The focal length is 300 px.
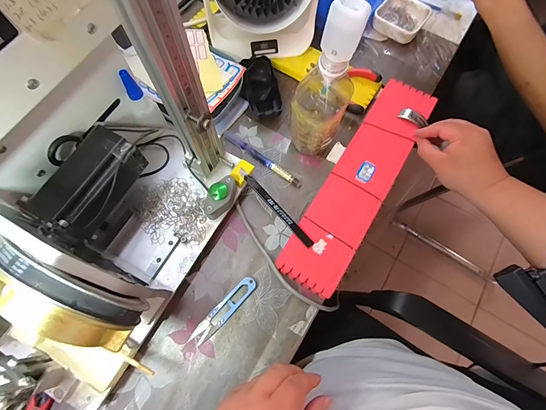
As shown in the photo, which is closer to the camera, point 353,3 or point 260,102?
point 353,3

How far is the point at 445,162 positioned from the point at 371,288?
0.75 meters

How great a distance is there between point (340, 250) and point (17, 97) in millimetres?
353

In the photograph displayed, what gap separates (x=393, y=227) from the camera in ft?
3.54

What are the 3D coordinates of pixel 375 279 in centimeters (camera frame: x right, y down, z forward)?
(36.4, 26.2, 105.9)

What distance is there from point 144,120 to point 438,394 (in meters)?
0.47

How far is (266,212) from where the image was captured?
1.400 ft

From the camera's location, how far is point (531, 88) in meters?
0.45

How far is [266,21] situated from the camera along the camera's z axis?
44.0cm

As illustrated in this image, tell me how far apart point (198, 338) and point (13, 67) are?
1.063ft

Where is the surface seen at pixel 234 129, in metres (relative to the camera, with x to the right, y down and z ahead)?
(-0.061, -0.118, 0.467)

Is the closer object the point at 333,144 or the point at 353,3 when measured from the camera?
the point at 353,3

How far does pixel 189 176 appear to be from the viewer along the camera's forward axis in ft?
1.38

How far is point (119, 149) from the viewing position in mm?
320

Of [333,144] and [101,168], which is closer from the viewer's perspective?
[101,168]

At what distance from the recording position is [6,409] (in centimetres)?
22.7

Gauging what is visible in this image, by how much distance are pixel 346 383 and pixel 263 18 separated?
492 mm

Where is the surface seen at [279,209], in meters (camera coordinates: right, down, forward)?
(0.008, 0.006, 0.393)

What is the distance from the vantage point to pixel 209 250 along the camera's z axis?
0.40m

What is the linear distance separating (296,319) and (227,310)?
0.09 metres

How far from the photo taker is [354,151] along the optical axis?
1.410 feet

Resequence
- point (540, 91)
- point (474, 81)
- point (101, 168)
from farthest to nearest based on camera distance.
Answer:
1. point (474, 81)
2. point (540, 91)
3. point (101, 168)

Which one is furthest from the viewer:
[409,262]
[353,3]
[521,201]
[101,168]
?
[409,262]
